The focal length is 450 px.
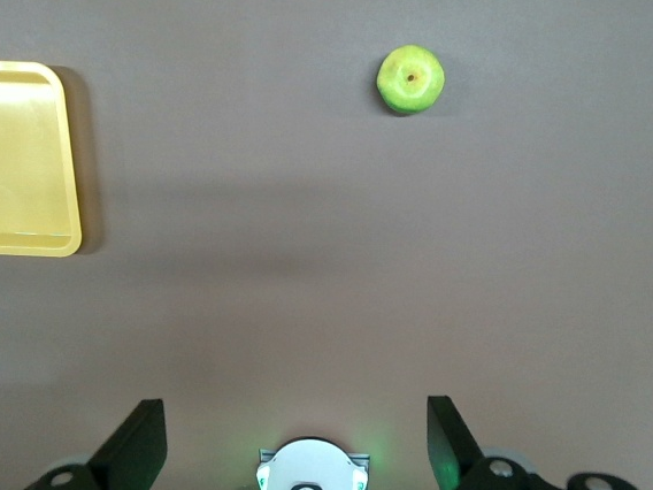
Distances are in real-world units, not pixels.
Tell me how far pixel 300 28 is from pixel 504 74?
0.269m

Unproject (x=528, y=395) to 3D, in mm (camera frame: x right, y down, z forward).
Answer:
(321, 239, 705)

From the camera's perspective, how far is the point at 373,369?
27.72 inches

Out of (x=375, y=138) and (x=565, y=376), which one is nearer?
(x=375, y=138)

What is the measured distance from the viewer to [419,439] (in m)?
0.739

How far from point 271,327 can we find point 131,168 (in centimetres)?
31.1

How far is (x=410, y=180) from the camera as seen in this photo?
616mm

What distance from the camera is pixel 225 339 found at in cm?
70.1

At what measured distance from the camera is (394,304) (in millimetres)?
670

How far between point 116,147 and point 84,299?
9.78 inches

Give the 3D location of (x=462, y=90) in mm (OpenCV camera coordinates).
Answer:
(178, -202, 579)

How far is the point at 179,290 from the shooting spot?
68.0 cm

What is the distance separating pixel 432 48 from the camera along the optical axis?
1.858ft

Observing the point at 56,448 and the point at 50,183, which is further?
the point at 56,448

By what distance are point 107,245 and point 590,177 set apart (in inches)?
27.48

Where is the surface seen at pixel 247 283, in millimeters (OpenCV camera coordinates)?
(-119, 58, 672)

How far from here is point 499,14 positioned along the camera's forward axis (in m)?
0.551

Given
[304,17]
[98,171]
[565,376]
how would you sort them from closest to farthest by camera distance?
[304,17], [98,171], [565,376]

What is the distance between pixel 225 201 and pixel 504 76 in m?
0.410

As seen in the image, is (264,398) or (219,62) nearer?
(219,62)

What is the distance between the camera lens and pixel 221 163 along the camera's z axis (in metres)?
0.621

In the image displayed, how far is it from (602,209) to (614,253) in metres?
0.069

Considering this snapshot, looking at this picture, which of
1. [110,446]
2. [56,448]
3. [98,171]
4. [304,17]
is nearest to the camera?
[110,446]
